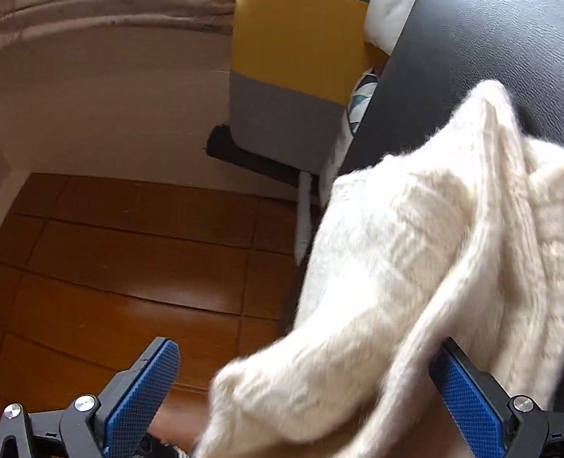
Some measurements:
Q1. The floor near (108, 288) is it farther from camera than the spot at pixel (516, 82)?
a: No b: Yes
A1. b

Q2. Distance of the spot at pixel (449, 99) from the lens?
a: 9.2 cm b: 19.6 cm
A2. b

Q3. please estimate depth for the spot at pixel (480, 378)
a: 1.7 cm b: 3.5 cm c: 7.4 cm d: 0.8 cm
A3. c

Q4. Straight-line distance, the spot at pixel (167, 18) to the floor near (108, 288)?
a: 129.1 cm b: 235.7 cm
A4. a

